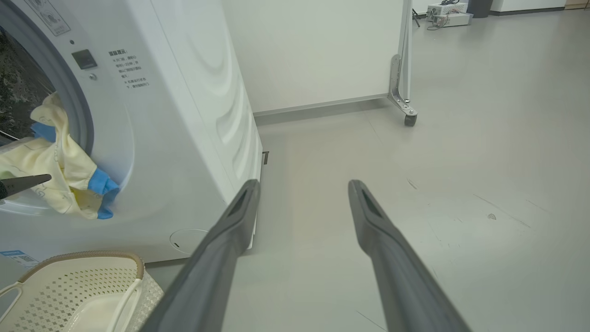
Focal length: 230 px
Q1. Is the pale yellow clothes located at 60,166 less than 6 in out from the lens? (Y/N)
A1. N

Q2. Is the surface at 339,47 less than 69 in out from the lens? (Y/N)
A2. Y

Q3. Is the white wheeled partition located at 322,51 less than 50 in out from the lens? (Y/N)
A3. Y

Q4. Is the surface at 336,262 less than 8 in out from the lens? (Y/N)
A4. N

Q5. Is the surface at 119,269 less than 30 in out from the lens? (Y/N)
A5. Y

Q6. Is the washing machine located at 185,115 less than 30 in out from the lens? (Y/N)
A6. Y

